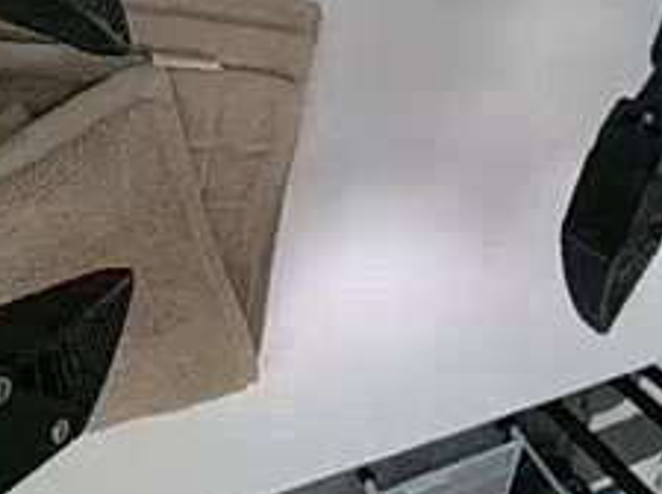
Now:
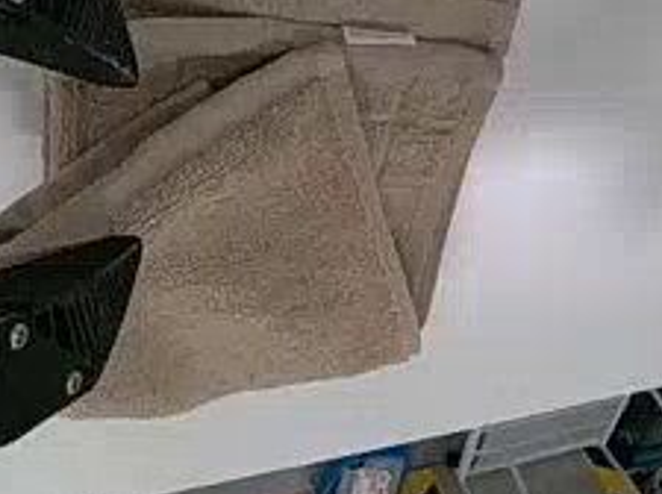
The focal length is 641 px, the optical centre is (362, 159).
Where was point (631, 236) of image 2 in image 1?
[449, 259]
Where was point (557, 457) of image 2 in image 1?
out of view
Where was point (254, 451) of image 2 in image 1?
out of view
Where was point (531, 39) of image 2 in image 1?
[330, 75]
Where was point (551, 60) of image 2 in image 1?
[351, 93]
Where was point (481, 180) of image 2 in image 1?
[300, 208]
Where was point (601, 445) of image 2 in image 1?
out of view
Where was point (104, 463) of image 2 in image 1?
out of view
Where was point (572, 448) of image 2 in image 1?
out of view
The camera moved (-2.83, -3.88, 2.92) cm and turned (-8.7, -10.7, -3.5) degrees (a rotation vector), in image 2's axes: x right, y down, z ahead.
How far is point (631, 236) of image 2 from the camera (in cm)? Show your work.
In image 1: (449, 259)
Lens distortion: small
Corrected for the turn = (449, 259) rotated by (8.7, 10.7, 3.5) degrees = (570, 172)
Shift in y = 172 - 236 = -64 px
Pixels from centre = 172 - 159 = 13 px
Depth = (focal length * move down - pixels from centre * move ahead) / shift = (641 * (-3.88) - 13 * 2.92) / (-64) = (-2487.08 - 37.96) / (-64) = -2525.04 / (-64) = 39.5 cm
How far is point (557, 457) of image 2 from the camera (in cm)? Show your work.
In image 1: out of view, so can't triangulate
Estimated depth: about 213.6 cm
